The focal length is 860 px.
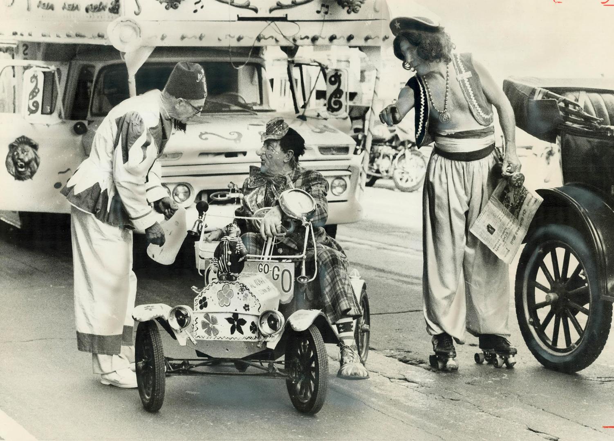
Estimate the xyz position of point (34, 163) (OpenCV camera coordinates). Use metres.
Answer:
(-1.90, -0.40, 5.97)

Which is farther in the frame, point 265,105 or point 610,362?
point 265,105

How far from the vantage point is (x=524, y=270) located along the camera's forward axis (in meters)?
5.49

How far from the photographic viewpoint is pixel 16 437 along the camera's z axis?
4.46 meters

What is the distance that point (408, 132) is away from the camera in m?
6.88

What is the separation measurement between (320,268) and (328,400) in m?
0.74

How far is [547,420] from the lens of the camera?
4641 millimetres

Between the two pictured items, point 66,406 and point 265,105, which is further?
point 265,105

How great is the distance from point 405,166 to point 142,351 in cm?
332

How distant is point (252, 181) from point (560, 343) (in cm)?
221

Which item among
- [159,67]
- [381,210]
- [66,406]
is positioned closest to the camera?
[66,406]

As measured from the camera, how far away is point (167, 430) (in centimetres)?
442

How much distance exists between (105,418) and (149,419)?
0.25m

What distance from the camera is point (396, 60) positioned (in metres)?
6.11

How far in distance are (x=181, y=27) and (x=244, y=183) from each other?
4.38 feet

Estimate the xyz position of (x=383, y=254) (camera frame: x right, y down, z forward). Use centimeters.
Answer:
(68, 31, 767)

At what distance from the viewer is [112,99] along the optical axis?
616 centimetres

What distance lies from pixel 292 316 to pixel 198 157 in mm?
2103

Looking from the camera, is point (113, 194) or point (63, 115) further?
point (63, 115)

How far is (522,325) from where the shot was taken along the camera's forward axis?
18.2 feet

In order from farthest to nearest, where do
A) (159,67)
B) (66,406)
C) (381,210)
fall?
(381,210) > (159,67) > (66,406)

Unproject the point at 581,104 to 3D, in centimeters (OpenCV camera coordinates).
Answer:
(169, -72, 528)

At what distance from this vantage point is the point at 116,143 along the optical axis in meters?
4.78
